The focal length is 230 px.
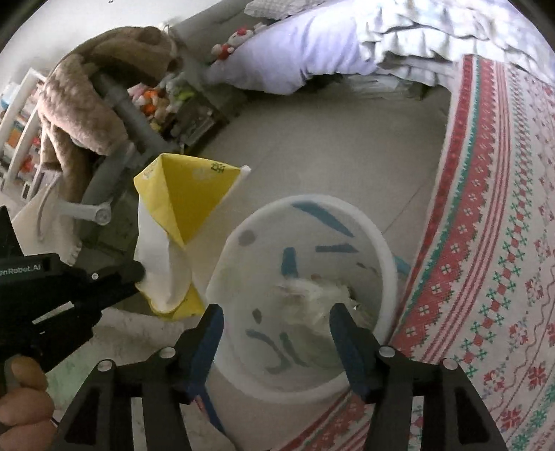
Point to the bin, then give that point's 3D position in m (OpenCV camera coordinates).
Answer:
(379, 245), at (0.074, 0.013, 0.154)

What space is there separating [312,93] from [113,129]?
0.894 meters

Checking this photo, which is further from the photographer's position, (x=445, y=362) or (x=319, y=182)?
(x=319, y=182)

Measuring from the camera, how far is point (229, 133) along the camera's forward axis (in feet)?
4.182

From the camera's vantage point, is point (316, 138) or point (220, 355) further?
point (316, 138)

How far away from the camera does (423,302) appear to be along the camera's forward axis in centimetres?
10.9

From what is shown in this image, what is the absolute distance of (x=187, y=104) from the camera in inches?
49.55

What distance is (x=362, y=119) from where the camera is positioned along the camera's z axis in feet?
2.406

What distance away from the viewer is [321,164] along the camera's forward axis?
2.420ft

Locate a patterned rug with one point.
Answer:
[504, 249]

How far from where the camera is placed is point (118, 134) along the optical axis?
52.0 cm

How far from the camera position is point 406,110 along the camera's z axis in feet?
2.094

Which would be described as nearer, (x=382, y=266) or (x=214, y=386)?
(x=382, y=266)

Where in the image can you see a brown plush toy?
(88, 94)

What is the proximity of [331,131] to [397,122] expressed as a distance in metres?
0.248

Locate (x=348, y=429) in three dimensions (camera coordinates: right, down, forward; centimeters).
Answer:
(4.3, 12.0, 8.9)

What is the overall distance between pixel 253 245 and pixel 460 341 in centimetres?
21.5

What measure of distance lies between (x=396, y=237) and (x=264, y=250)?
0.394 m

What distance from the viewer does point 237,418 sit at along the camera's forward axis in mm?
422

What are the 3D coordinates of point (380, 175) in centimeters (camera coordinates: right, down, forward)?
(29.4, -15.0, 59.8)

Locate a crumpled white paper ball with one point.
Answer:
(312, 293)
